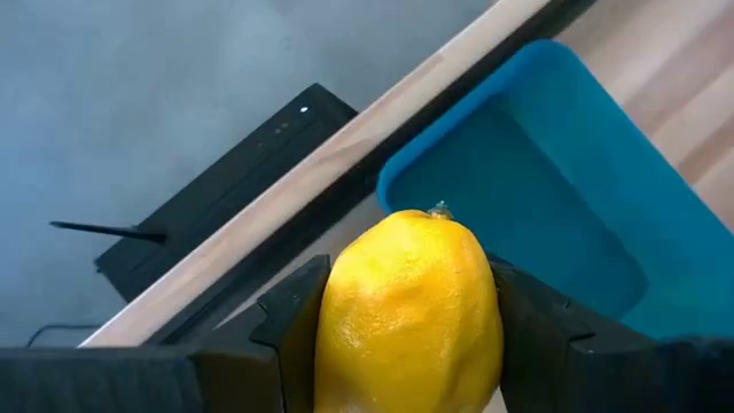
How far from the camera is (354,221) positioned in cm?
23.8

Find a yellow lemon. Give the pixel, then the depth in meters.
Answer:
(410,310), 0.073 meters

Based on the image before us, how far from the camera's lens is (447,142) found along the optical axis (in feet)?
0.784

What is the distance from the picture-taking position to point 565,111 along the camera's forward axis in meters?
0.220

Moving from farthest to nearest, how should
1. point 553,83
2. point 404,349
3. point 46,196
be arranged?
1. point 46,196
2. point 553,83
3. point 404,349

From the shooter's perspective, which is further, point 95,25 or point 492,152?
point 95,25

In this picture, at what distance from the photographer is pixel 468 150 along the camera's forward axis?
24.0 centimetres

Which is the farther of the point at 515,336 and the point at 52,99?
the point at 52,99

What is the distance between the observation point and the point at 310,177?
22.9 cm

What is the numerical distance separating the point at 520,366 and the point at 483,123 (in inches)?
7.42

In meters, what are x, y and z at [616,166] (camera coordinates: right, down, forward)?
(0.147, -0.025, 0.219)

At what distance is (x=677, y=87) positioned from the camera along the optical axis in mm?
250

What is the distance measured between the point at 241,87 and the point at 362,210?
2.887 feet

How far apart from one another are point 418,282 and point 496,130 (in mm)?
193

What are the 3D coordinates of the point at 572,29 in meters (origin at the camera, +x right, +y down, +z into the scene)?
(0.138, -0.122, 0.249)

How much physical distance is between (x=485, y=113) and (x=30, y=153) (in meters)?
1.198

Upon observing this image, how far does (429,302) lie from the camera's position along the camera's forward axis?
2.89 inches

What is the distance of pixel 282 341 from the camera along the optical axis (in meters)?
0.064
